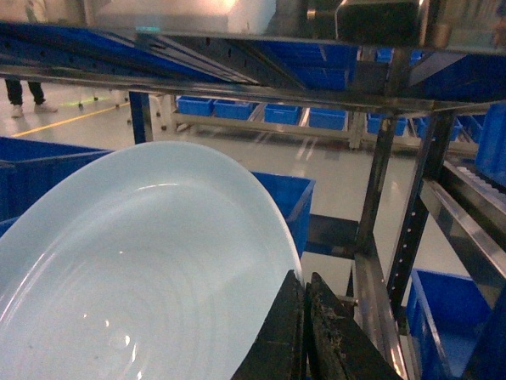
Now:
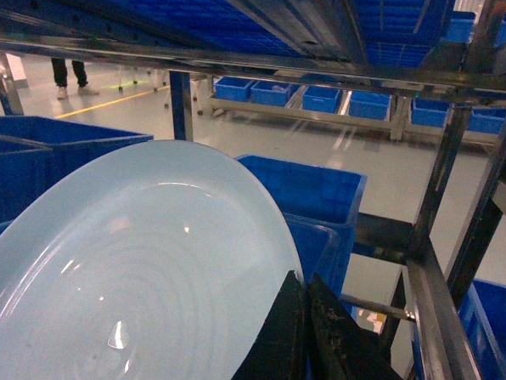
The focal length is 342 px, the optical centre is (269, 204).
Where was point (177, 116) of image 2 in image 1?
[138, 133]
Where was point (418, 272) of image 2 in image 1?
[364, 264]
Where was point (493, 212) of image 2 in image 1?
[422, 207]
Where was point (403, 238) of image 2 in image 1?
[351, 235]
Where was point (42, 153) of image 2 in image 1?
[4, 170]
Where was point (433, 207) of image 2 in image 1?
[374, 205]
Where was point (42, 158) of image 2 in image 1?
[5, 175]
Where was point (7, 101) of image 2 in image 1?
out of view
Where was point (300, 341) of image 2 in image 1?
on the gripper
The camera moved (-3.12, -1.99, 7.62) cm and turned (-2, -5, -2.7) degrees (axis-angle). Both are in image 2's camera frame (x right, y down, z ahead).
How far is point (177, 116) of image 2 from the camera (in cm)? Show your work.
In image 1: (138, 133)
Lens distortion: small
Corrected for the turn = (138, 133) rotated by (2, 5, 2.7) degrees = (174, 117)
Parallax in x = 174 - 177 = -3 px, too small to triangulate
Depth by eye ≈ 94.1 cm
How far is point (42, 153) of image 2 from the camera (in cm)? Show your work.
In image 1: (4, 170)
Lens distortion: small
Corrected for the turn = (4, 170) rotated by (2, 5, 2.7) degrees = (50, 149)
Parallax in x = 50 - 42 = 8 px, too small to triangulate
Depth by eye ≈ 70.6 cm
